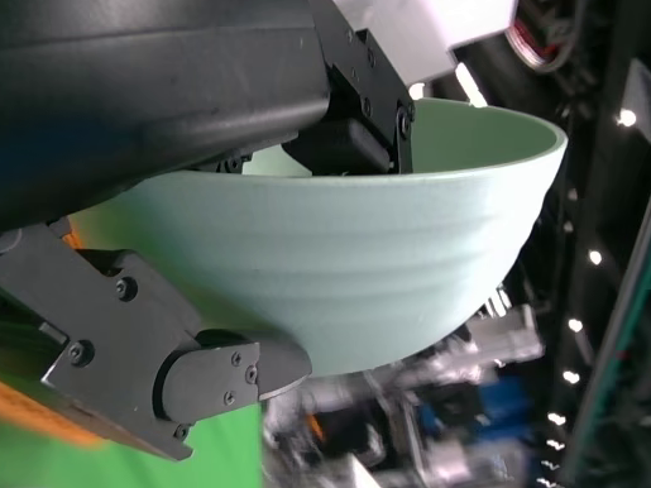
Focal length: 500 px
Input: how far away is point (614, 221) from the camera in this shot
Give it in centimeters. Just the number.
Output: 419.3
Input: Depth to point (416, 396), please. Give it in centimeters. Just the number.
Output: 285.5
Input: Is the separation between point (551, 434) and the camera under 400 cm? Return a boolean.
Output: false
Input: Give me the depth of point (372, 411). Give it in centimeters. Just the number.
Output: 299.0
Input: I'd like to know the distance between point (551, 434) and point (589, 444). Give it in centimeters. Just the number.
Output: 42.3
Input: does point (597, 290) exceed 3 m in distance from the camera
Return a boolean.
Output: true
